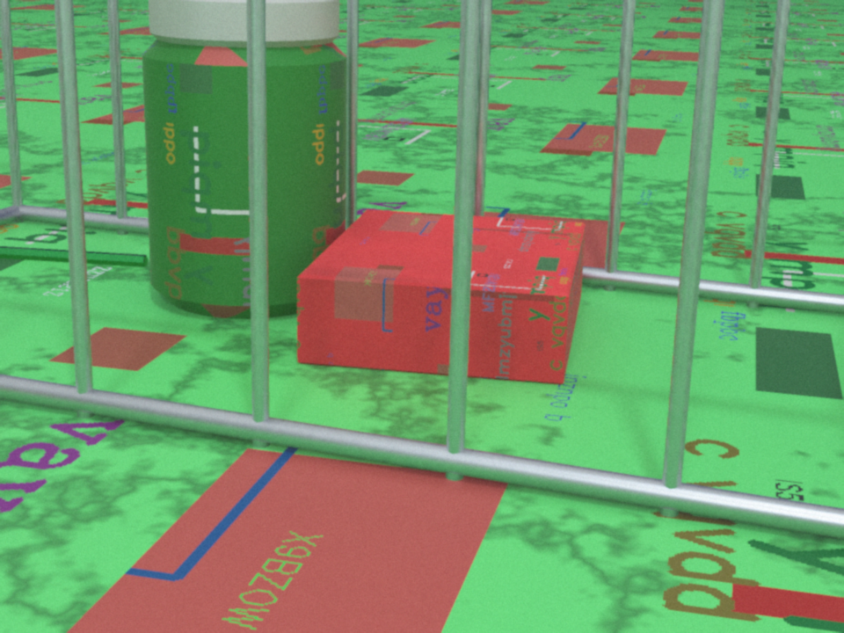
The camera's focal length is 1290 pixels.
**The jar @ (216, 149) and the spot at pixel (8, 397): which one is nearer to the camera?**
the spot at pixel (8, 397)

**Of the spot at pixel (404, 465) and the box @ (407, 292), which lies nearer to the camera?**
the spot at pixel (404, 465)

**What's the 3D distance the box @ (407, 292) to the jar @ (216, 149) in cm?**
7.8 centimeters

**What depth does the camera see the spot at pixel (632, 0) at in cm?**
42.2 centimeters

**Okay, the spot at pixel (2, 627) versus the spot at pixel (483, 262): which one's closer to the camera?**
the spot at pixel (2, 627)

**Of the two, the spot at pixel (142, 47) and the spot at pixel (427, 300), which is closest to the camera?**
the spot at pixel (427, 300)

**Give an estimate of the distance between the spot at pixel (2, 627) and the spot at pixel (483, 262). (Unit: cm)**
19.0 centimeters

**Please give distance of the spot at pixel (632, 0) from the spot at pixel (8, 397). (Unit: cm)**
23.3 centimeters

